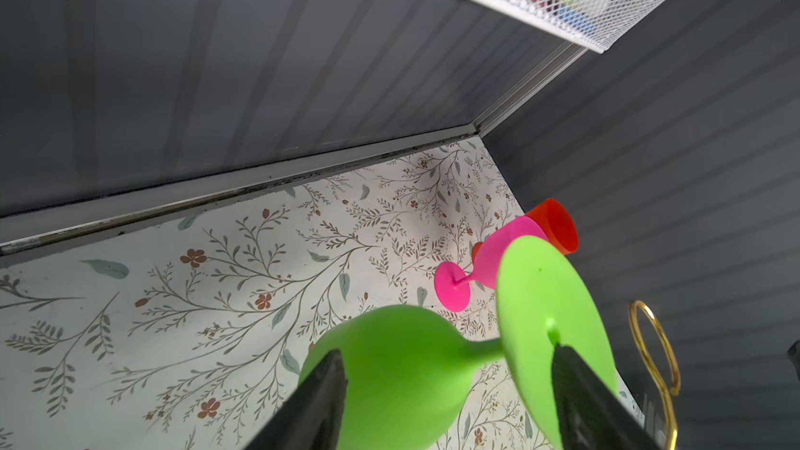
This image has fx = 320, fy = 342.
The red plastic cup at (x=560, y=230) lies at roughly 51.5 centimeters from the camera.
